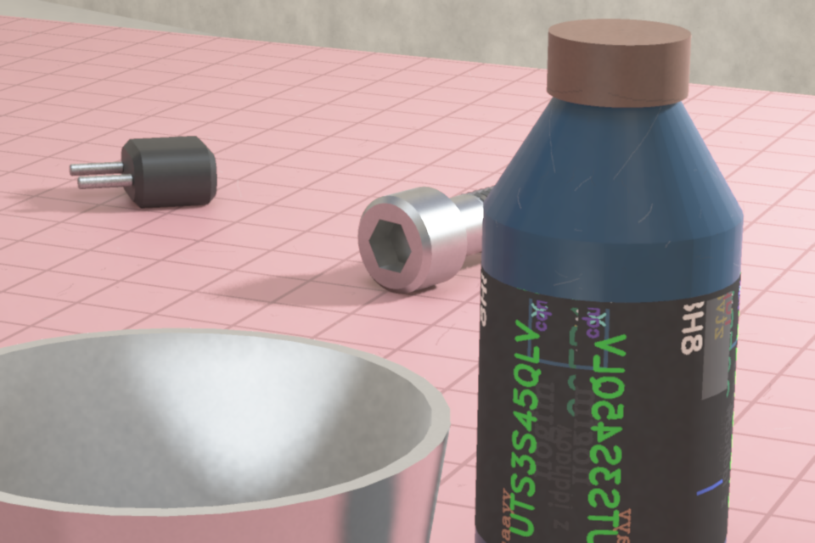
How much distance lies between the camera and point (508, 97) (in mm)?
1067

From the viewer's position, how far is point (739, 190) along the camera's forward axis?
92.0 centimetres

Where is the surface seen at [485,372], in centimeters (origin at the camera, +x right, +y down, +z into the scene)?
(1.7, 2.2, 54.5)

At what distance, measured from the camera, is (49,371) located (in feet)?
1.437

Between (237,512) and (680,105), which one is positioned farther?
(680,105)

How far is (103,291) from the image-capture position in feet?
2.574

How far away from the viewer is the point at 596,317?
52.1 cm

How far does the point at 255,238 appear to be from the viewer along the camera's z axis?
0.846 metres

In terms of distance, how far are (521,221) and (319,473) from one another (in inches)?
4.12

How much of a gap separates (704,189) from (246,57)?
0.636 meters

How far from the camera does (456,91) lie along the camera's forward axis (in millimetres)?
1079

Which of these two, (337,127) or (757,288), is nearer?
(757,288)

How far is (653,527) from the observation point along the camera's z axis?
53.5 cm

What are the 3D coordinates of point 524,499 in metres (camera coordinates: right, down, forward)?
(0.025, 0.048, 0.539)

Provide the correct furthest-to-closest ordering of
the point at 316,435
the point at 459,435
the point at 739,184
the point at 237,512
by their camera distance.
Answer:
the point at 739,184, the point at 459,435, the point at 316,435, the point at 237,512

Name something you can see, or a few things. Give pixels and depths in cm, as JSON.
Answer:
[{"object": "bolt", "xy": [419, 237], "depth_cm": 77.3}, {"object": "charger", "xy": [157, 172], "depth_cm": 87.3}]

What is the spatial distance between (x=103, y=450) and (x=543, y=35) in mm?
3534

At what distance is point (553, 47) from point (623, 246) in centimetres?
4.5
